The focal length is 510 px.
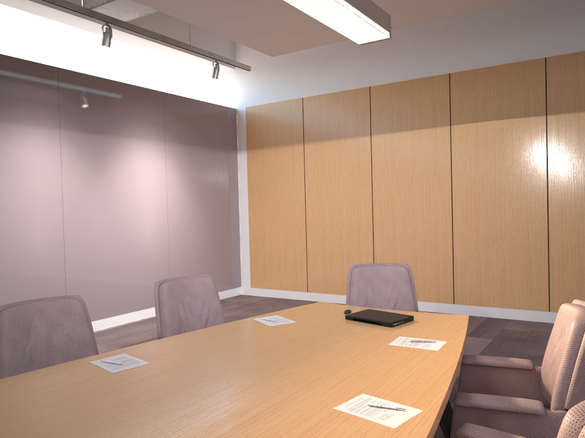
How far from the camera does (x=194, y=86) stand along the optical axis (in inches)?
311

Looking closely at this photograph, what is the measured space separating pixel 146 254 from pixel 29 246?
61.9 inches

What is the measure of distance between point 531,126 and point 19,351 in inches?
220

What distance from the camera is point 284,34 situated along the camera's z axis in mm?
4928

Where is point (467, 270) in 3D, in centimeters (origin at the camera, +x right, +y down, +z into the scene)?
(218, 64, 632)

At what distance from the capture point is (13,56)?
18.2ft

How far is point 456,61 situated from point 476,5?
2030mm

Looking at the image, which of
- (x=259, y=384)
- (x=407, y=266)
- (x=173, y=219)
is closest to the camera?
(x=259, y=384)

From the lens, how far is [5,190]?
515 cm

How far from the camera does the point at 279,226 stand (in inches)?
309

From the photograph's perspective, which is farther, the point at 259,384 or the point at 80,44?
the point at 80,44

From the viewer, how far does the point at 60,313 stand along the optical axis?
271 cm

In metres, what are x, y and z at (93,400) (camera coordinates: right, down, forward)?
(-0.70, 0.64, 1.77)

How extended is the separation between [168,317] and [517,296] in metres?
4.45

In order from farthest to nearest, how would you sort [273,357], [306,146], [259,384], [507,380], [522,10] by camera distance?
[306,146]
[522,10]
[507,380]
[273,357]
[259,384]

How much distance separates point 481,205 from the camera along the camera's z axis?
6198 millimetres

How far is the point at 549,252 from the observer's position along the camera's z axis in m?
5.80

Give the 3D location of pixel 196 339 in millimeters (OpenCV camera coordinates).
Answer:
(-488, 612, 2567)

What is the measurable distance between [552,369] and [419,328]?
65 centimetres

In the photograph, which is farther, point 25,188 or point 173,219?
point 173,219

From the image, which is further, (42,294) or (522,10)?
(522,10)

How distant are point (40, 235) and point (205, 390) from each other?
4.36m

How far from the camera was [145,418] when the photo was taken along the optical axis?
160cm
